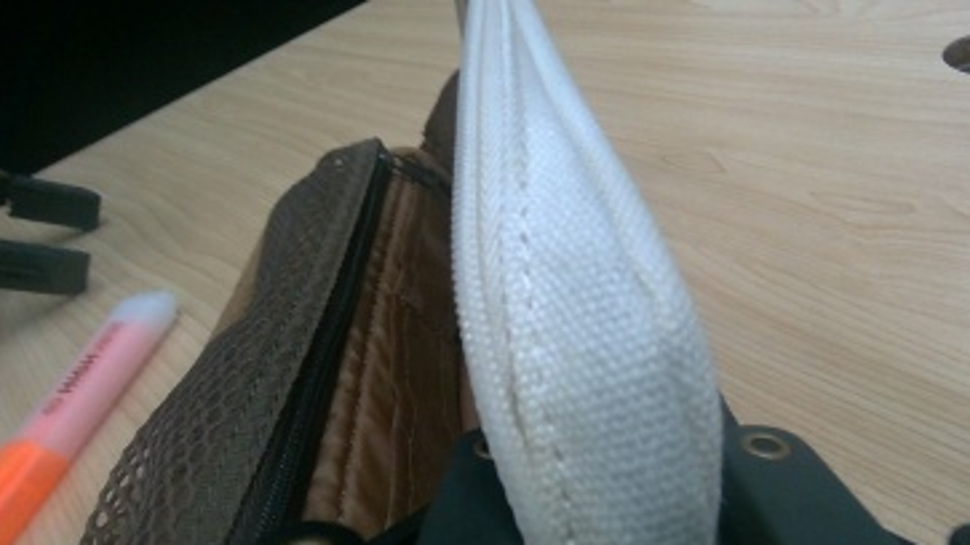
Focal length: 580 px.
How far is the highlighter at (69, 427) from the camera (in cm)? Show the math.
Physical size ~ 2.1 cm
Opposite edges: (41, 406), (85, 440)
Size in the image = sqrt((85 - 41)**2 + (440 - 406)**2) = 56 px
Distance from the camera = focal length * physical size / size in the image = 580 * 2.1 / 56 = 21.8 cm
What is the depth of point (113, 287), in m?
0.298
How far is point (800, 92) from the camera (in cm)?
28.3
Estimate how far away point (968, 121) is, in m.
0.238
